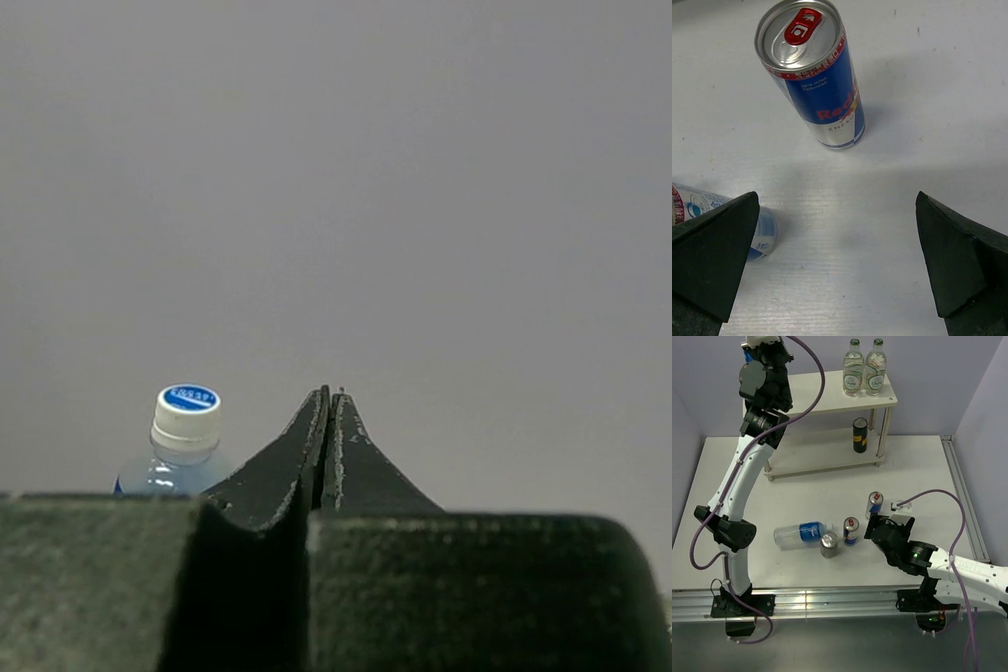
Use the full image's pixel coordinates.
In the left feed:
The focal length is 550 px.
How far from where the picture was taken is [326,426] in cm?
11.5

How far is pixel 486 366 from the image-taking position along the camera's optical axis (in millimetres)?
425

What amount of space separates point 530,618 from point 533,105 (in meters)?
0.40

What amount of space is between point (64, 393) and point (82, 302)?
0.09 meters

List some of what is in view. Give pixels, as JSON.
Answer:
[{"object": "upright blue-capped water bottle", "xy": [185, 423]}]

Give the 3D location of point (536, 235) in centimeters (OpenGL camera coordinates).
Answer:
(14.6, 7.3, -39.3)

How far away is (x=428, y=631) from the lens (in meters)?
0.03

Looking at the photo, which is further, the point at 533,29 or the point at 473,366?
the point at 473,366

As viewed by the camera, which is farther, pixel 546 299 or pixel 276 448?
pixel 546 299

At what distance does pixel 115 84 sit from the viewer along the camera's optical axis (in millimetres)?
398

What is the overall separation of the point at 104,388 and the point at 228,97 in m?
0.26

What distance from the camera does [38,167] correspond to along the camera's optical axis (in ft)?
1.39

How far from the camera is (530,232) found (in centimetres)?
39.3

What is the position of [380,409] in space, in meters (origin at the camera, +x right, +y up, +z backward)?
(0.036, -0.060, -0.447)

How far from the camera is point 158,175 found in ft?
1.36

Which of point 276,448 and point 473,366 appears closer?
point 276,448

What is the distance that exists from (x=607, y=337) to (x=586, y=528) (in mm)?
419

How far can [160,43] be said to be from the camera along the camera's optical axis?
15.22 inches
